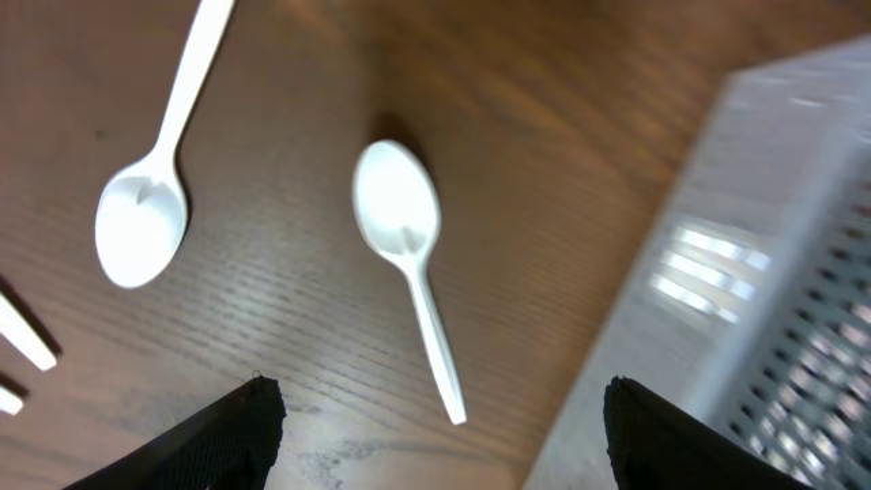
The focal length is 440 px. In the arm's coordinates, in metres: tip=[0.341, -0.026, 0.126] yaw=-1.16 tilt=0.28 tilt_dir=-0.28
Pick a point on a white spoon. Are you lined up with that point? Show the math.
White spoon: at (398, 211)
Spot straight below the gripper: (389, 251)
Offset right in the image: about 0.005 m
Offset up in the image: about 0.020 m
Image right, in the arm's axes = (cos(yaw), sin(yaw)) = (cos(-1.16), sin(-1.16)) = (0.399, -0.917)
Image up, in the arm's axes = (-sin(yaw), cos(yaw)) = (0.917, 0.399)
Move = offset right * image right + offset up * image up = 0.005 * (0.399, -0.917) + 0.020 * (0.917, 0.399) = (0.020, 0.003) m
Goal = tip + move = (0.341, -0.026) + (0.020, 0.003) = (0.361, -0.023) m
Length of the move = sqrt(0.020^2 + 0.003^2) = 0.02022 m
Lined up (within 0.02 m)? 0.02022 >= 0.02, so no
